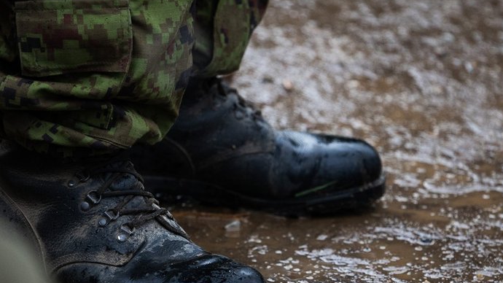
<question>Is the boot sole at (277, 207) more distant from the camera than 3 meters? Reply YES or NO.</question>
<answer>NO</answer>
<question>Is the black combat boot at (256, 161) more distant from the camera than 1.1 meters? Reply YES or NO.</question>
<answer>YES</answer>
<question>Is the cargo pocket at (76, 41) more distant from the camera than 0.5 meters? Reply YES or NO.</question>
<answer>YES</answer>
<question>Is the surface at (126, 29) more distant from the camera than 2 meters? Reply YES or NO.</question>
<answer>NO</answer>
